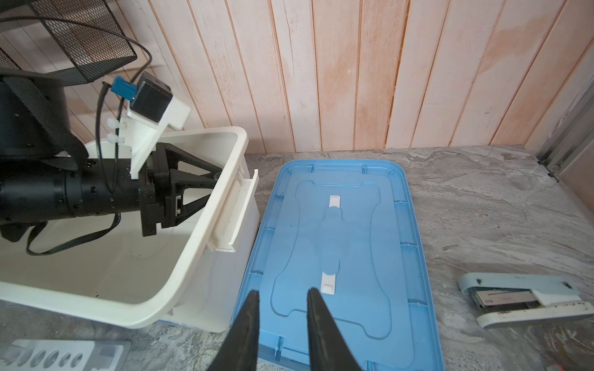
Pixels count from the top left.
If the end effector travels 4.5 inches straight along where it's pointed, does it stop short of the stapler?
(A) Yes (B) No
-> B
How far would my fingertips travel in a straight line to get to the blue lid at [349, 238]?
(A) 6.7 inches (B) 10.3 inches
-> B
Where's the stapler relative to the claw, left or right?
(A) left (B) right
-> B
